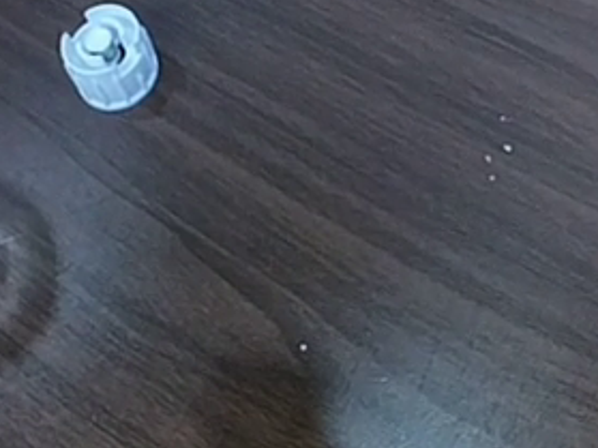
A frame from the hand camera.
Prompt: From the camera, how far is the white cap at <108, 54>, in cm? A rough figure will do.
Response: 25 centimetres

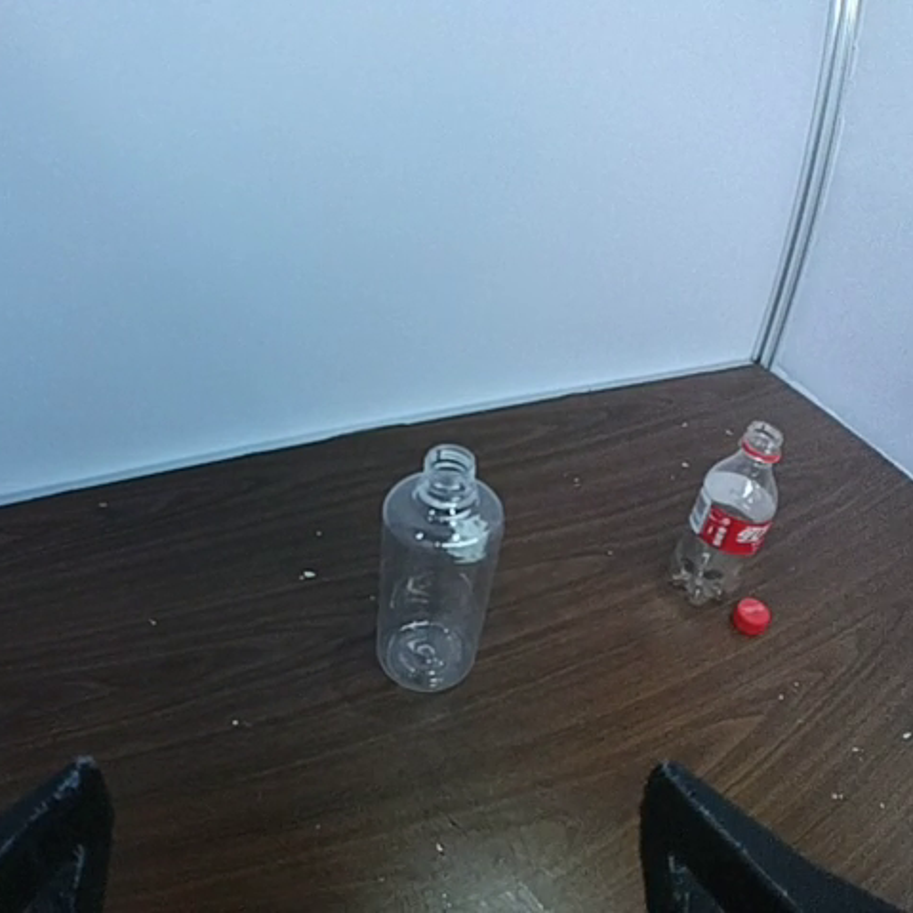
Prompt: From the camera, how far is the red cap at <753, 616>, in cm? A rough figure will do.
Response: 44 centimetres

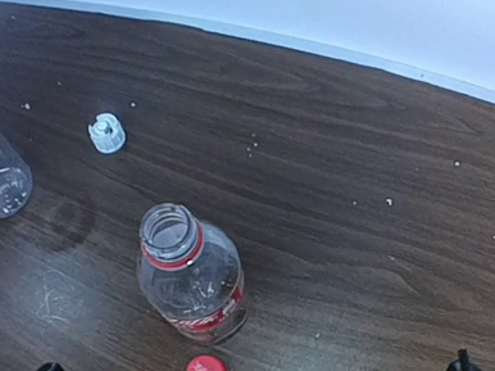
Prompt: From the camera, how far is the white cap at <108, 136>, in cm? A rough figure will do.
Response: 41 centimetres

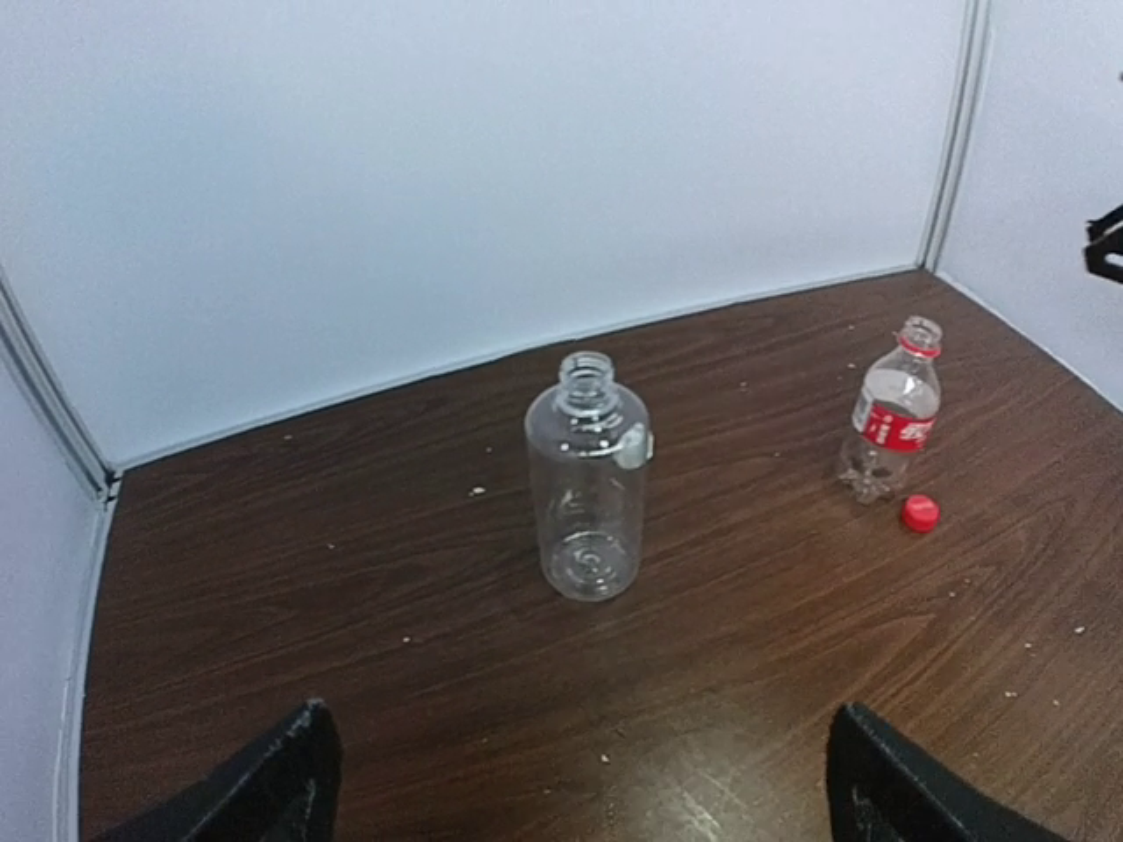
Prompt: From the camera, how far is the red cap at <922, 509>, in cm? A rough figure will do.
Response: 42 centimetres

